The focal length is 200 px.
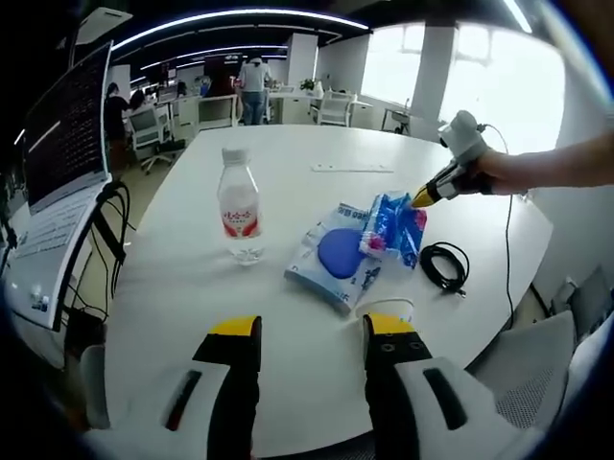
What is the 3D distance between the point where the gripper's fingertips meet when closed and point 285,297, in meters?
0.147

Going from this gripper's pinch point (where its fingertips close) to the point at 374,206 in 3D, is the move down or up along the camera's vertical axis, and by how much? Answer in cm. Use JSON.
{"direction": "up", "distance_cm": 9.0}

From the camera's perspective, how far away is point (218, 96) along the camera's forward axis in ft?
5.058

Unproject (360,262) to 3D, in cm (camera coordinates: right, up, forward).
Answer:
(7.4, -5.3, 31.1)

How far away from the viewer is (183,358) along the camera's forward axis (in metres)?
0.168

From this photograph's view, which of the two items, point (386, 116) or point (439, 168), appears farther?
point (386, 116)

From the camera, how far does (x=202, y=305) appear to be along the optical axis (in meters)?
0.230

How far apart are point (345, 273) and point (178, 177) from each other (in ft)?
1.697

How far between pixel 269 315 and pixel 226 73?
230.8 cm

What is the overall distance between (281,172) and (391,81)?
3986 mm

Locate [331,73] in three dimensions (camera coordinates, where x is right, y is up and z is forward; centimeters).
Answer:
(52.9, 451.6, 461.0)

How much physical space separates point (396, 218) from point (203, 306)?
13.01 inches

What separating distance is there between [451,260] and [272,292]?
0.347 meters

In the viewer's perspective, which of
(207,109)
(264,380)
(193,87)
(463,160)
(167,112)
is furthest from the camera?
(193,87)

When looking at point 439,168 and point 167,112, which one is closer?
point 439,168

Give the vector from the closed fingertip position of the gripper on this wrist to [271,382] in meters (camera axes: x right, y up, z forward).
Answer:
(-0.043, -0.119, 0.047)

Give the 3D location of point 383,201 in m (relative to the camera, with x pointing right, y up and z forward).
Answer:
(0.126, 0.048, 0.348)

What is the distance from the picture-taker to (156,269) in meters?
0.254

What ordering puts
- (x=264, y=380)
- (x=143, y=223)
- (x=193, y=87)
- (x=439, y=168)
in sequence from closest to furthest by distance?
(x=264, y=380), (x=143, y=223), (x=439, y=168), (x=193, y=87)

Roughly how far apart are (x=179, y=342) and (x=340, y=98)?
3.314 m

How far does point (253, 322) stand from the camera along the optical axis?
3.80 inches

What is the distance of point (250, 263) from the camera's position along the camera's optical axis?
0.954 feet

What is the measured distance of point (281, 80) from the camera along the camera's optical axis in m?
4.477

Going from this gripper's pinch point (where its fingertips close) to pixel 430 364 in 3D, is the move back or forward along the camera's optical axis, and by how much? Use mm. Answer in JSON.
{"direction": "back", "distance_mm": 68}

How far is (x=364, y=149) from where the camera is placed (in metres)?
0.779

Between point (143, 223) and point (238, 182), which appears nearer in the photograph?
point (238, 182)

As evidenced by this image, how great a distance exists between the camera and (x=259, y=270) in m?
0.289
